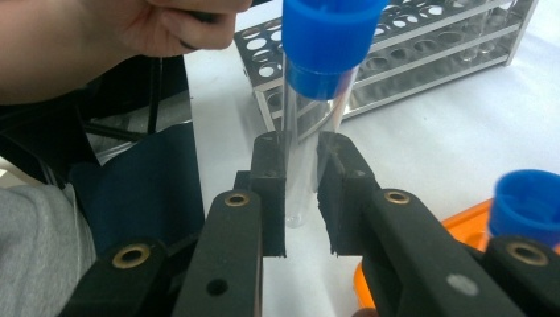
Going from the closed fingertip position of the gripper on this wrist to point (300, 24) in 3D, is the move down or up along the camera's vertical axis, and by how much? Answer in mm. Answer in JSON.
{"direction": "up", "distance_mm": 29}

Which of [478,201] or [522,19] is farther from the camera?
[522,19]

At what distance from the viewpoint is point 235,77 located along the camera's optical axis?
1.207 ft

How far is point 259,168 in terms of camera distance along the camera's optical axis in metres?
0.082

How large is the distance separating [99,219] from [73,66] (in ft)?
0.508

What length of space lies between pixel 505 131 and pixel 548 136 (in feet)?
0.089

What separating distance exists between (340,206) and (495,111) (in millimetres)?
240

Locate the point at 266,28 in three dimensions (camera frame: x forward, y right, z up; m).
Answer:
(0.274, -0.013, 0.124)

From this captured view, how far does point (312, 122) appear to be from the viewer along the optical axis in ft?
0.228

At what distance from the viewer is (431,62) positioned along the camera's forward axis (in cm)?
25.7

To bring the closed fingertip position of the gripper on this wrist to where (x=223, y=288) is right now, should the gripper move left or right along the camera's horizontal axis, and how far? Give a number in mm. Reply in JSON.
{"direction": "left", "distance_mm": 19}

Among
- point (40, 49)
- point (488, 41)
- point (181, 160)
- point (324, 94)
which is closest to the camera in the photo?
point (324, 94)

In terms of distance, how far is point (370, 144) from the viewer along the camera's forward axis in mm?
250

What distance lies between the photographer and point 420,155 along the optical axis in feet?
0.762

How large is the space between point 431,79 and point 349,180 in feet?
0.781

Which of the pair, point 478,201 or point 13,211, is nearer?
point 478,201

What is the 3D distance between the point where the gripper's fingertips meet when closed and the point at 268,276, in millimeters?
114

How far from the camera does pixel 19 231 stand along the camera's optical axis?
0.823 feet

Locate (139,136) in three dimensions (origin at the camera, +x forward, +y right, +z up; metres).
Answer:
(1.359, -0.666, 0.102)

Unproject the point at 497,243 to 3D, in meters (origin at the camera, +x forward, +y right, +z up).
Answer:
(0.060, 0.046, -0.018)

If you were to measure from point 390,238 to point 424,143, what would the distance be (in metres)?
0.203

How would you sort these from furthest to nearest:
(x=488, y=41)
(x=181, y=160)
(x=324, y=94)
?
(x=181, y=160)
(x=488, y=41)
(x=324, y=94)

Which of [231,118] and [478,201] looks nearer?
[478,201]

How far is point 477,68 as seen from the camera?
0.269 m

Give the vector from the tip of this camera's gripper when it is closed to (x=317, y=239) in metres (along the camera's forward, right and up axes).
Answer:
(0.093, 0.018, -0.052)

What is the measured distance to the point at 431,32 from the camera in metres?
0.238

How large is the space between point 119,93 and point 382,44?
1.442 meters
